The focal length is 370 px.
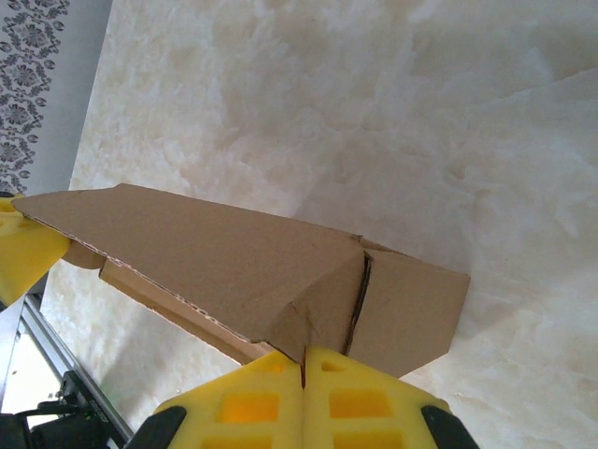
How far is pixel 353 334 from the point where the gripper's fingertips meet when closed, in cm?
2.5

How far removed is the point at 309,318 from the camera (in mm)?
92

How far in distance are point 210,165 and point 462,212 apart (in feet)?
0.83

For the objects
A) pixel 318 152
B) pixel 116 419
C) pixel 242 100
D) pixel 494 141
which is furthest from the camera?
pixel 116 419

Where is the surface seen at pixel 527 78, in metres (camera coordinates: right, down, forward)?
(0.138, -0.091, 0.220)

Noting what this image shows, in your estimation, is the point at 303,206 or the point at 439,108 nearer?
the point at 439,108

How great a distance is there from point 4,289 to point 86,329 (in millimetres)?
406

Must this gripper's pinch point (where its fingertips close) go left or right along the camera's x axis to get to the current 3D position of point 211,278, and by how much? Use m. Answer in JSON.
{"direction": "left", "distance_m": 0.024}

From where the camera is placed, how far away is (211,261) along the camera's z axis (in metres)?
0.11

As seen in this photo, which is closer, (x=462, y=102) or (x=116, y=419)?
(x=462, y=102)

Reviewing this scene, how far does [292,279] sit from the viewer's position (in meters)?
0.10

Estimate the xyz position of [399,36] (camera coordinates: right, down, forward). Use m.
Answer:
(0.075, -0.143, 0.272)

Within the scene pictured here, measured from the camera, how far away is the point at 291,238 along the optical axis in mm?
121

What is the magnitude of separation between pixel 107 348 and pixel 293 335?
47.9cm

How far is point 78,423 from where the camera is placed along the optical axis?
445 mm

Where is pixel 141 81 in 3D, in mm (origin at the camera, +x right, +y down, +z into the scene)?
(-208, -193, 481)

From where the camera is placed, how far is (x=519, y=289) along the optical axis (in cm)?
21.4

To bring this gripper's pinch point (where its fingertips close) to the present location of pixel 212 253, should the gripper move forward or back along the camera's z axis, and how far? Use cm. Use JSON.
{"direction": "forward", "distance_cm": 1.8}

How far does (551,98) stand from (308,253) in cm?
19.6

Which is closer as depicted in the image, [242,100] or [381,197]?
[381,197]

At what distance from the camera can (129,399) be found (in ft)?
1.43

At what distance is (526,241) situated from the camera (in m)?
0.21

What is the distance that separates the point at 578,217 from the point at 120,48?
1.904ft

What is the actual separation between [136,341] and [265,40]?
365 mm

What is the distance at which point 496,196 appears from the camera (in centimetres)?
22.5

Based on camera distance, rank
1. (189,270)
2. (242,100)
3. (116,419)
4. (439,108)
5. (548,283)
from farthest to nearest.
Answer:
1. (116,419)
2. (242,100)
3. (439,108)
4. (548,283)
5. (189,270)

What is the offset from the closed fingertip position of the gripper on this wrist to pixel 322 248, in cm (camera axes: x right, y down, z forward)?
(0.7, -2.9, 2.0)
